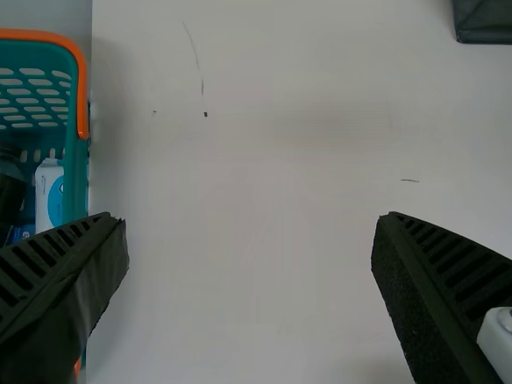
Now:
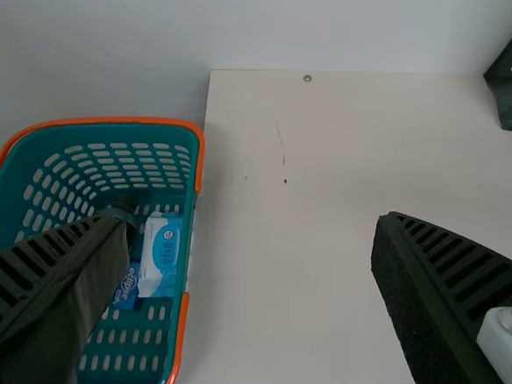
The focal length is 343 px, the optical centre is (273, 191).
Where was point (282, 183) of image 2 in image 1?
[203, 119]
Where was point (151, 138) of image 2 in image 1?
[12, 60]
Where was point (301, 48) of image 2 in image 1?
out of view
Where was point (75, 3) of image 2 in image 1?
out of view
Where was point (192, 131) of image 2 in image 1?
[67, 50]
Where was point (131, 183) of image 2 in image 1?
[8, 123]
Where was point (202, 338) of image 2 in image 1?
[113, 316]
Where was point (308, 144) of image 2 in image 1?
[232, 64]
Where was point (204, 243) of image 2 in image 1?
[106, 199]
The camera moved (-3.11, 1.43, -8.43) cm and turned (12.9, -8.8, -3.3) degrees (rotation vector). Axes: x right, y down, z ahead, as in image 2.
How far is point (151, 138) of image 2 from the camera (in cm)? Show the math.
Same point in image 1: (12, 60)
Lens distortion: small
Corrected for the turn = (12, 60) rotated by (-12.9, 8.8, 3.3) degrees = (103, 139)
Parallax in x = 103 - 151 = -48 px
Pixels from centre = 103 - 273 = -170 px
Depth = (focal length * move right - pixels from centre * move ahead) / parallax = (343 * (-3.11) - (-170) * (-8.43)) / (-48) = (-1066.73 - 1433.1) / (-48) = -2499.83 / (-48) = 52.1 cm
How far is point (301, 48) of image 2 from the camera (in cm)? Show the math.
Same point in image 1: out of view, so can't triangulate
Estimated depth ≈ 56.3 cm
